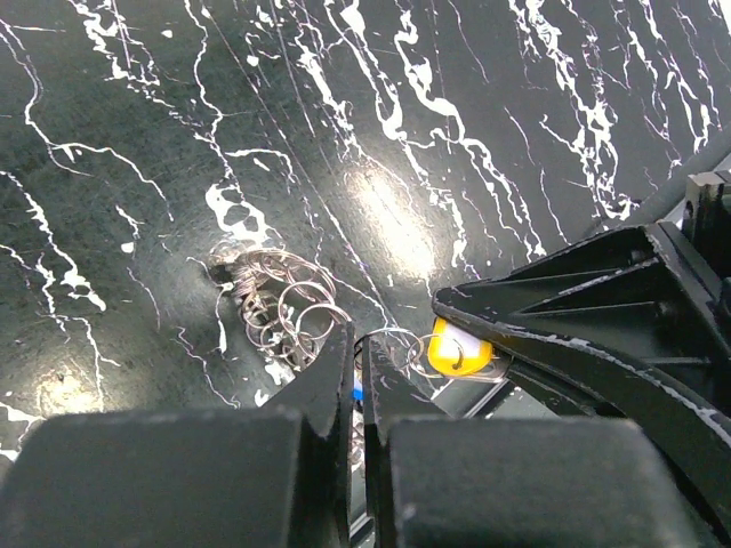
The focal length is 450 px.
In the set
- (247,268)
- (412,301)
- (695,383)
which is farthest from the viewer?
(412,301)

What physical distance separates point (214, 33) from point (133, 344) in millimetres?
189

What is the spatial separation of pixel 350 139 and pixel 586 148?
0.227m

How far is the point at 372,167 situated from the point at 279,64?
0.088 meters

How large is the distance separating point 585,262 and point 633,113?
346 mm

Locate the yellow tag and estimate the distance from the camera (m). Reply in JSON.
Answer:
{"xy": [457, 352], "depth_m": 0.155}

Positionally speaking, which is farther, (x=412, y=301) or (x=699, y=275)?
(x=412, y=301)

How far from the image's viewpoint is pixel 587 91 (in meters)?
0.395

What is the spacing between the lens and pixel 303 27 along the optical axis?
0.945 ft

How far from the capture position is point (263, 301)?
27.5 centimetres

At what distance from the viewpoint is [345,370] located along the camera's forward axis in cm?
10.2

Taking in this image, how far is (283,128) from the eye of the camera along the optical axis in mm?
282

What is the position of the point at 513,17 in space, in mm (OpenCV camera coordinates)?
(120, -213, 361)

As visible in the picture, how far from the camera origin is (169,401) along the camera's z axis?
252 millimetres

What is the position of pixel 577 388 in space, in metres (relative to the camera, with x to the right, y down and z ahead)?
(0.063, 0.033, 0.133)

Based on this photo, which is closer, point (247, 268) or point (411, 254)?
point (247, 268)

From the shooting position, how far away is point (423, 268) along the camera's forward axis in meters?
0.322

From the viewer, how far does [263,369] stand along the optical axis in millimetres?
274
